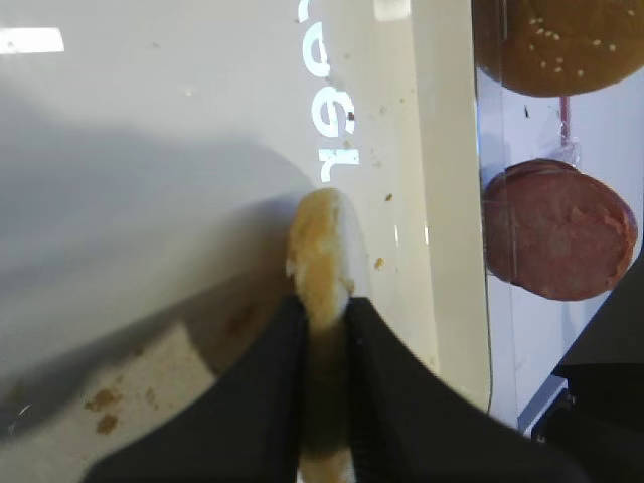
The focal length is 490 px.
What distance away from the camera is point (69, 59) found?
0.117m

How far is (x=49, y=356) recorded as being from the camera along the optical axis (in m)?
0.118

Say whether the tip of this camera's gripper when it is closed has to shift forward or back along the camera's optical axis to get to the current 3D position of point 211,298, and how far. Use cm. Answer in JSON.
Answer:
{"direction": "forward", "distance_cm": 2.9}

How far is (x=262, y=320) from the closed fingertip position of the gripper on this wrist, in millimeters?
49

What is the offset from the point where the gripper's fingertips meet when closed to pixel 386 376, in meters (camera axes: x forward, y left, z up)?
(-0.041, -0.009, 0.002)

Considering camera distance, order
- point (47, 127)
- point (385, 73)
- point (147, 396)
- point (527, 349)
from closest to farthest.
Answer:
point (47, 127), point (147, 396), point (385, 73), point (527, 349)

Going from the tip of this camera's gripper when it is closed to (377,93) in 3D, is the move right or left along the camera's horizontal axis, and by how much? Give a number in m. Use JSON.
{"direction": "right", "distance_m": 0.021}

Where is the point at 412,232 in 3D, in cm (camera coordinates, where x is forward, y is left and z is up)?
(22.7, -4.1, -0.7)

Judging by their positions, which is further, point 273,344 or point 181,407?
point 181,407

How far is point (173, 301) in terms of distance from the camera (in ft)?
0.461

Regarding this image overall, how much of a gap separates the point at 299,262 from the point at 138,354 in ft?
0.174

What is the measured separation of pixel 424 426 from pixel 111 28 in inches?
4.51

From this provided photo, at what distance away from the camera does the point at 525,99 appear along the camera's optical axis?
320 millimetres

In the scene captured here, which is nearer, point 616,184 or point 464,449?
point 464,449

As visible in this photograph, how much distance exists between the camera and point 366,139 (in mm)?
198

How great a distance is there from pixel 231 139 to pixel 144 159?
0.029 m

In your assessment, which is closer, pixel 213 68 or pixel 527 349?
pixel 213 68

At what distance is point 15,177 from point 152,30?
0.051m

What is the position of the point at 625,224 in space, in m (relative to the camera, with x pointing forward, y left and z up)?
(0.205, -0.124, -0.003)

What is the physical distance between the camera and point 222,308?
15.3 centimetres

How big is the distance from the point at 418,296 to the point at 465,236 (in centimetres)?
3.6

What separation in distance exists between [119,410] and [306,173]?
0.304 feet

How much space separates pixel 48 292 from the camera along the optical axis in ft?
0.384

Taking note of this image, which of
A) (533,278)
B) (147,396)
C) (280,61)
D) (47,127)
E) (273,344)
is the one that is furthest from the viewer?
(533,278)

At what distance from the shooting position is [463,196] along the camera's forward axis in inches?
8.86

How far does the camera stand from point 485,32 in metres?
0.212

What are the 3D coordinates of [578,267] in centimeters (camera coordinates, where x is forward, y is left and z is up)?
(22.1, -11.3, -2.2)
